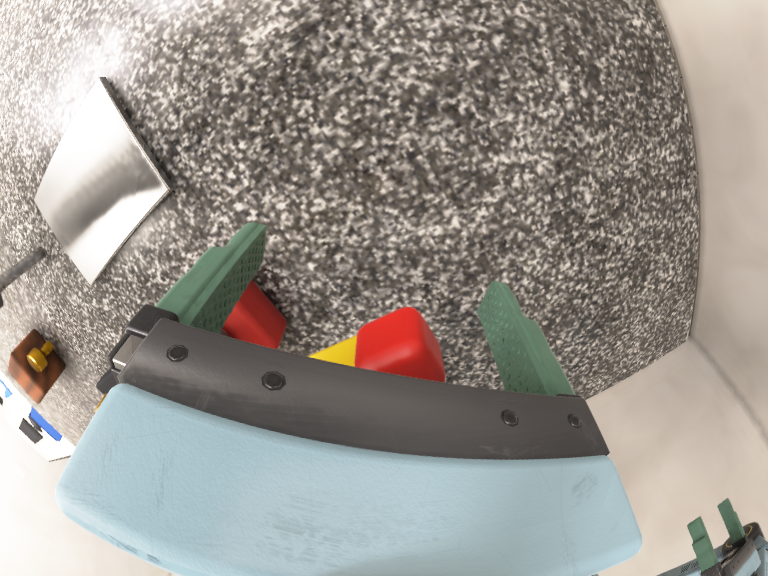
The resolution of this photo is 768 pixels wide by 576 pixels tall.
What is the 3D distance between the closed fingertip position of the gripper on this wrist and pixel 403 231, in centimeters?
14.9

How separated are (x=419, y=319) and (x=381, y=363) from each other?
0.027m

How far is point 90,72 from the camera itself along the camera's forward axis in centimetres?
18.5

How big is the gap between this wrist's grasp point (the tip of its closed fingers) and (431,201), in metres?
0.150

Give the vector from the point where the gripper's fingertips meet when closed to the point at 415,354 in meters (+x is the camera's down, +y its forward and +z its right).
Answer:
(0.035, -0.025, 0.015)

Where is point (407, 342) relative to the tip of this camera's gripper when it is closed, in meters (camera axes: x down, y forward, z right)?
(0.030, -0.024, 0.012)

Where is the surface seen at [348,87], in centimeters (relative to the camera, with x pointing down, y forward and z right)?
(-16.2, 22.6, -2.9)

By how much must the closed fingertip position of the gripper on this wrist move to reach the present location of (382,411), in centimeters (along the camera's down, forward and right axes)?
(3.2, -9.4, 0.2)

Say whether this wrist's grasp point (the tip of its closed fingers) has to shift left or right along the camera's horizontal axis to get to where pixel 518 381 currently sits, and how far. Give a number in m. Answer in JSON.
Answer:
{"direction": "right", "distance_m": 0.053}

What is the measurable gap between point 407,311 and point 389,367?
0.093ft

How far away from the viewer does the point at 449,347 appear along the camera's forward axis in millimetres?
369

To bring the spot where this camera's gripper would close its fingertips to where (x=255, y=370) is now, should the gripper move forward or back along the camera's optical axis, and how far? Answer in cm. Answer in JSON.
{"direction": "back", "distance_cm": 9.5}

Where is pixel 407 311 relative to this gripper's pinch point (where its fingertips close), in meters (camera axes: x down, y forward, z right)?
(0.019, -0.007, 0.013)

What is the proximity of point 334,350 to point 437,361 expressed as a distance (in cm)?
5.0

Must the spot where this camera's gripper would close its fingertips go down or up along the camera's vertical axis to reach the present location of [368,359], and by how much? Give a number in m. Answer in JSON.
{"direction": "down", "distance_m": 0.038}

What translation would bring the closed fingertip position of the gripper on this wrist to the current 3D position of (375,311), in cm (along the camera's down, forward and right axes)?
(3.3, 18.9, -0.7)

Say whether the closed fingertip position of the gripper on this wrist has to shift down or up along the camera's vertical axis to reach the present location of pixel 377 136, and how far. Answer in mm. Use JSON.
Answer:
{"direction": "up", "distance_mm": 117}

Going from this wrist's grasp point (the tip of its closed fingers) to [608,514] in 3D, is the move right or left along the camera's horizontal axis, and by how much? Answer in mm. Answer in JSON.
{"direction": "right", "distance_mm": 49}

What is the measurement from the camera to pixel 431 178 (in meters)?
0.267

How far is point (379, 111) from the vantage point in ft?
0.777
